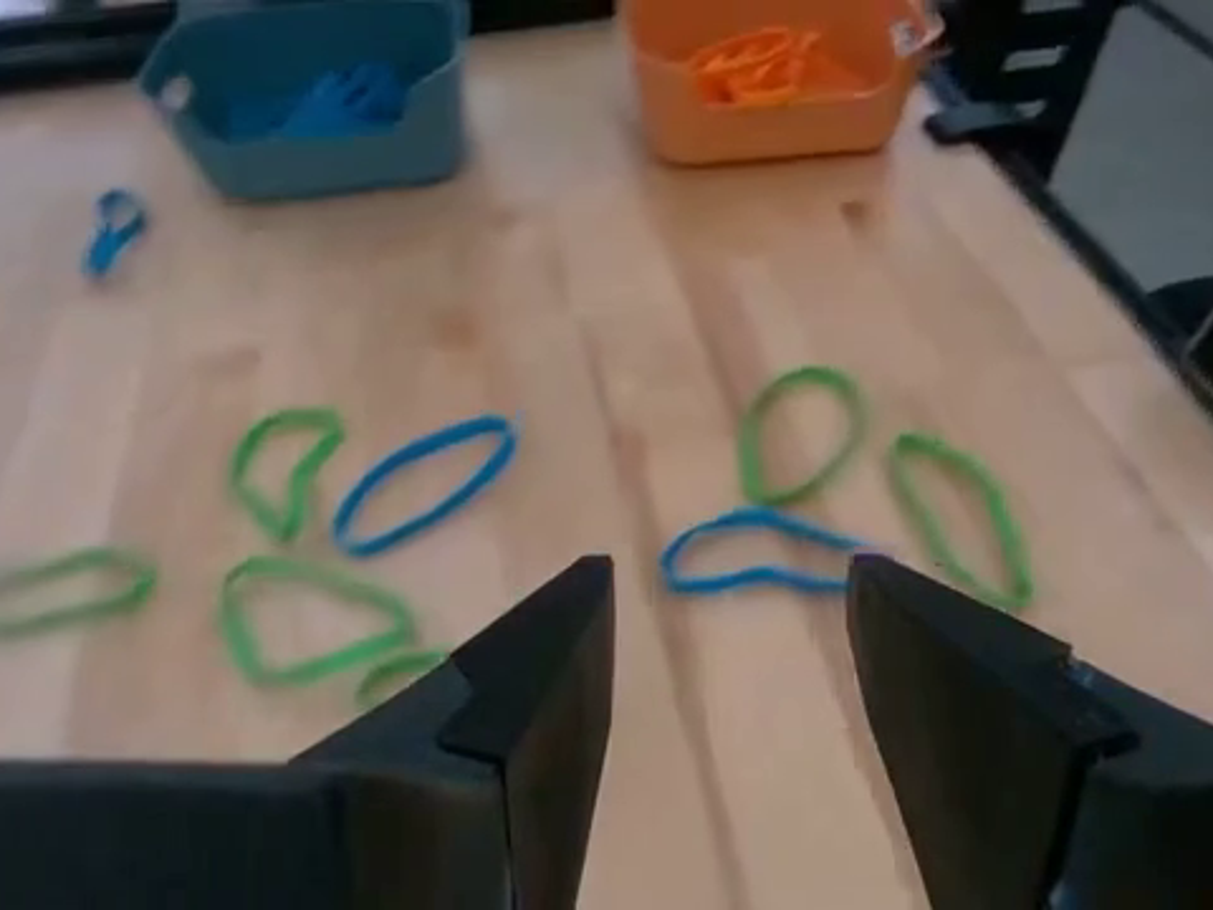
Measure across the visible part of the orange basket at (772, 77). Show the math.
Actual span ≈ 13.8 cm
Edges: (638, 82), (913, 82)
Span in the image = 913 - 638 = 275 px
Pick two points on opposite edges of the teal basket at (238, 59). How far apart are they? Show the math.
Actual span ≈ 14.4 cm
Edges: (156, 109), (461, 91)
Span in the image = √((461 - 156)² + (109 - 91)²) = 306 px
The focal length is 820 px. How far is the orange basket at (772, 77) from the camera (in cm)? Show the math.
Distance from the camera = focal length × actual span / span in the image = 820 × 13.8 / 275 = 41.1 cm
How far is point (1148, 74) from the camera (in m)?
2.125
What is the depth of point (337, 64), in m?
0.462
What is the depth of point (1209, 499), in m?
0.292
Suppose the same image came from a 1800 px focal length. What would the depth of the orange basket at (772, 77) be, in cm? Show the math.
Distance from the camera = focal length × actual span / span in the image = 1800 × 13.8 / 275 = 90.3 cm
